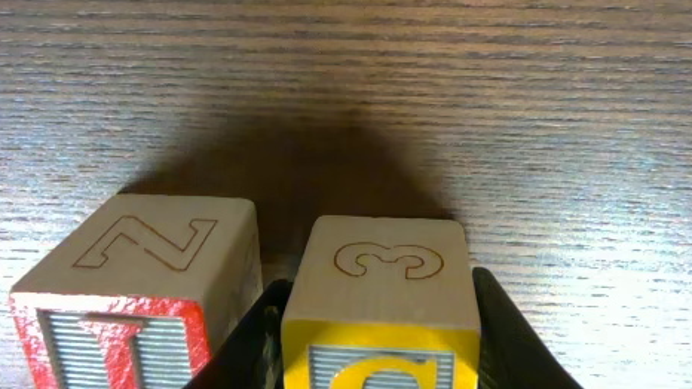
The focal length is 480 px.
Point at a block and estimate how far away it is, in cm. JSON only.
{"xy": [380, 314], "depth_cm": 7.2}
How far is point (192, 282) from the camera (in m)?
0.076
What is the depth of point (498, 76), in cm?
8.8
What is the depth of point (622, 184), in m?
0.094
